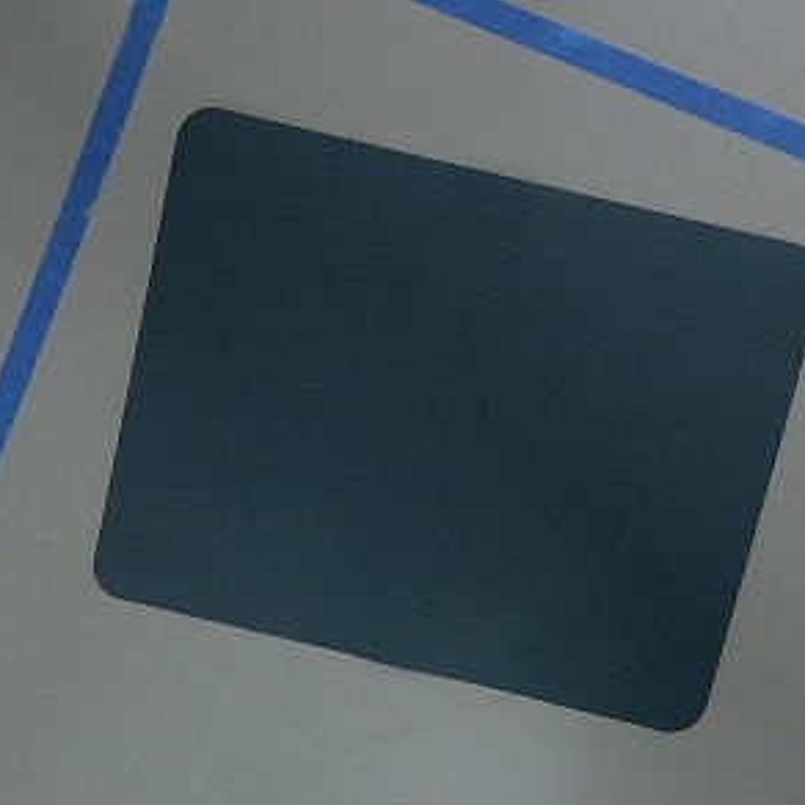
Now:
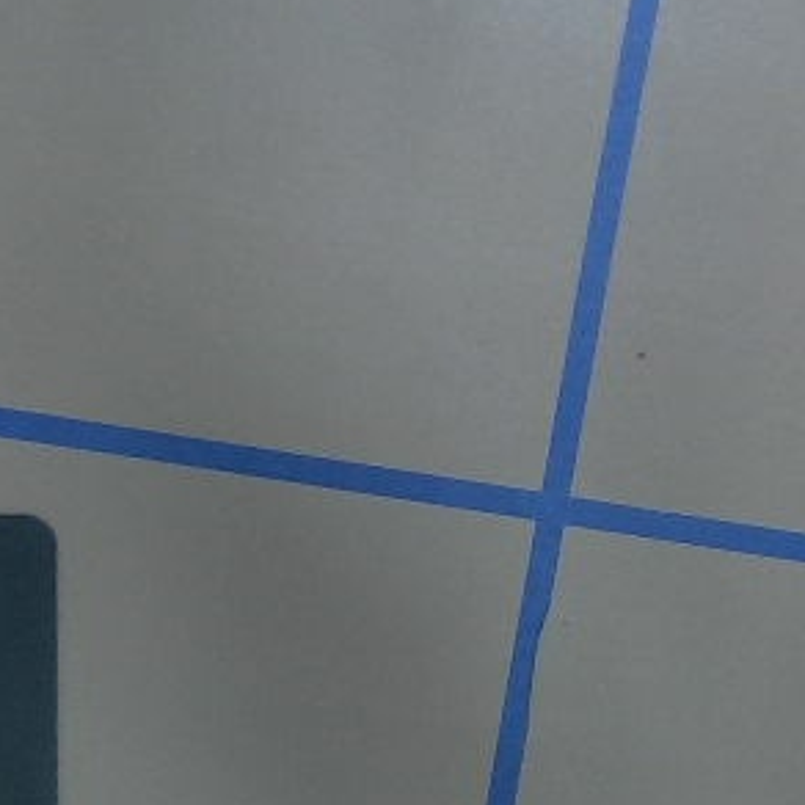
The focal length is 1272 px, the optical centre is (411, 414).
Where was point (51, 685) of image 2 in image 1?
[771, 430]
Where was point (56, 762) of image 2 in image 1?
[753, 510]
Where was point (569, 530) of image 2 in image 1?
out of view
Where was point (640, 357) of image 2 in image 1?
out of view
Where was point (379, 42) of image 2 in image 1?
out of view
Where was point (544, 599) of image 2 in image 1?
out of view
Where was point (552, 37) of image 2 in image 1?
out of view
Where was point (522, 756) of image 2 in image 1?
out of view
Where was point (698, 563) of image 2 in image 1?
out of view
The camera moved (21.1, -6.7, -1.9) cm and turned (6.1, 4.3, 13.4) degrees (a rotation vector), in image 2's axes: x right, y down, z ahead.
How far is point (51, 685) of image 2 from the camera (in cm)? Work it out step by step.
Match in image 1: (771, 430)
Lens distortion: small
With the camera's turn undone = (771, 430) rotated by (-6.1, -4.3, -13.4) degrees = (681, 491)
Disparity in x = 681 - 51 = 630 px
Pixels from centre = 681 - 411 = 270 px
Depth = (focal length * move right - pixels from centre * move ahead) / disparity = (1272 * 21.1 - 270 * (-1.9)) / 630 = (26839.2 - (-513)) / 630 = 27352.2 / 630 = 43.4 cm
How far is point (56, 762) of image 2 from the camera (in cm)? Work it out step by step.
Match in image 1: (753, 510)
Lens distortion: small
With the camera's turn undone = (753, 510) rotated by (-6.1, -4.3, -13.4) degrees = (685, 573)
Disparity in x = 685 - 56 = 629 px
Pixels from centre = 685 - 411 = 274 px
Depth = (focal length * move right - pixels from centre * move ahead) / disparity = (1272 * 21.1 - 274 * (-1.9)) / 629 = (26839.2 - (-520.6)) / 629 = 27359.8 / 629 = 43.5 cm
